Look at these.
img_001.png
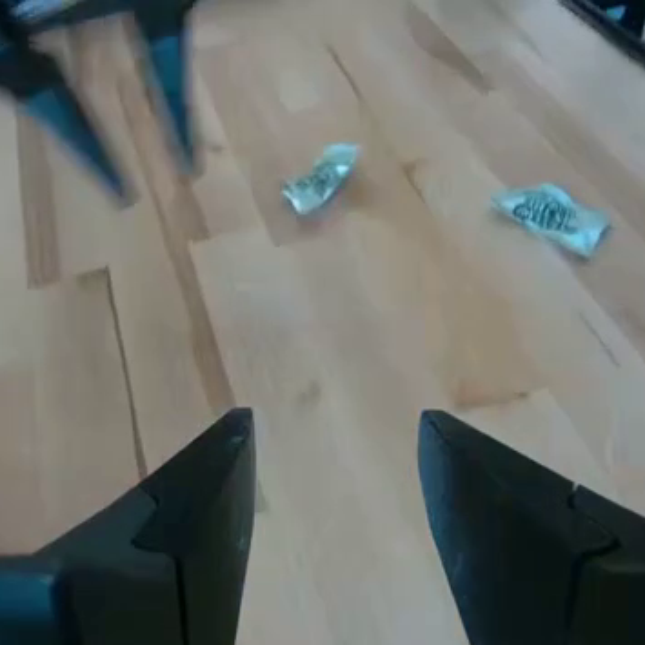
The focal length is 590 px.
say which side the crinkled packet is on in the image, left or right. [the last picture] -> Right.
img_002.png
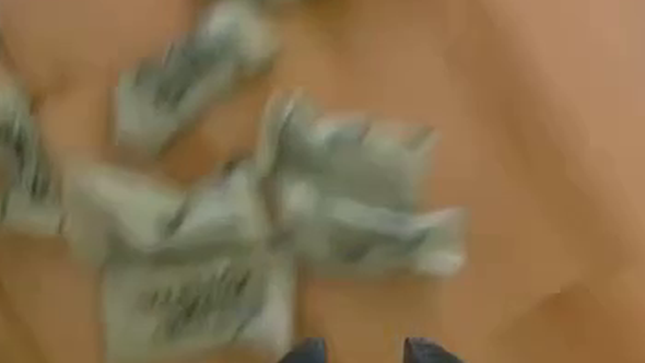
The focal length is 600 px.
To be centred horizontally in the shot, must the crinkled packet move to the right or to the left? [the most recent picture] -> Right.
